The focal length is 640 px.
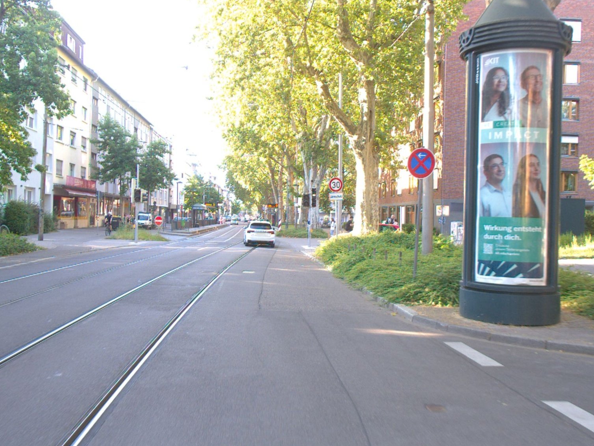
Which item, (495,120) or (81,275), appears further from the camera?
(81,275)

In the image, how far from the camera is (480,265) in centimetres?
1004

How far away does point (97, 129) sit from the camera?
5982 cm

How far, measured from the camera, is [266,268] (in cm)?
2009

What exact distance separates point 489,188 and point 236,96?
20.0 meters

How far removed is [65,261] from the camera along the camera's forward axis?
2135cm

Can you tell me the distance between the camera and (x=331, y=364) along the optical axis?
275 inches

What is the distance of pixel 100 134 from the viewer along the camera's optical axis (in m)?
68.6

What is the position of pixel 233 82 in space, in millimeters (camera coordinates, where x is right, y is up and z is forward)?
(-2700, 5657, 26698)

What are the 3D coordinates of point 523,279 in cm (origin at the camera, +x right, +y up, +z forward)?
(340, -81, 966)

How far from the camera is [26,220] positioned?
4066cm

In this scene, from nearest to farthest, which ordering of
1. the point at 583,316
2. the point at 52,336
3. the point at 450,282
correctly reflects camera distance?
the point at 52,336
the point at 583,316
the point at 450,282

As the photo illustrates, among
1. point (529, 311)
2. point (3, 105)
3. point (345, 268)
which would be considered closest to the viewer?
point (529, 311)

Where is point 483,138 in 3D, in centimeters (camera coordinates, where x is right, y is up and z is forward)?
(291, 126, 998)

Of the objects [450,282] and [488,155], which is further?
[450,282]

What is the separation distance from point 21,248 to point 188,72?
1294 centimetres

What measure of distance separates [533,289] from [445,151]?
47.3 meters

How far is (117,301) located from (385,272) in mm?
5854

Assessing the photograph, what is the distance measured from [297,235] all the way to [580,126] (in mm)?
26765

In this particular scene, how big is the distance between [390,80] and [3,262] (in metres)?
16.7

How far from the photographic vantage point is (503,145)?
9790 millimetres

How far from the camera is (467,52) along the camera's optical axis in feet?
33.8
